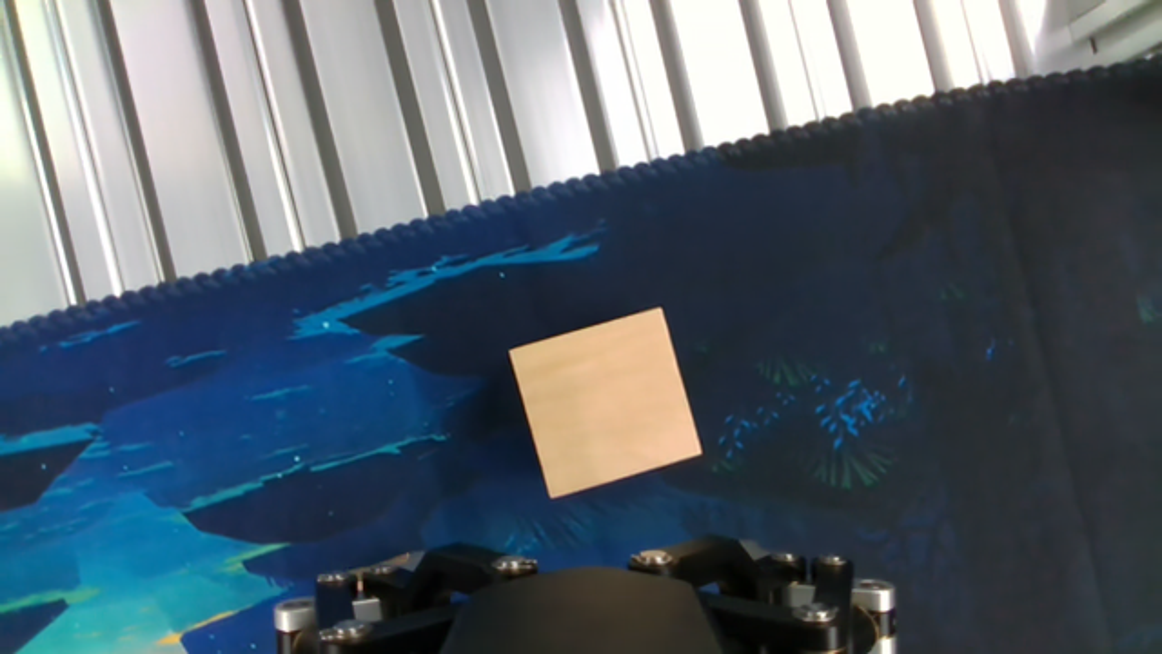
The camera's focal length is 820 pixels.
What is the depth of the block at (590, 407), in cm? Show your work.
Real size ≈ 6.0 cm
Edges: (531, 424), (681, 381)
Apparent size = √((681 - 531)² + (424 - 381)²) = 156 px
Distance = focal length · real size / apparent size = 820 · 6.0 / 156 = 31.5 cm
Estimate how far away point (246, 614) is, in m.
0.361
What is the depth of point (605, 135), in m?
0.374
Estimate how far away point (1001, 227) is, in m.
0.384
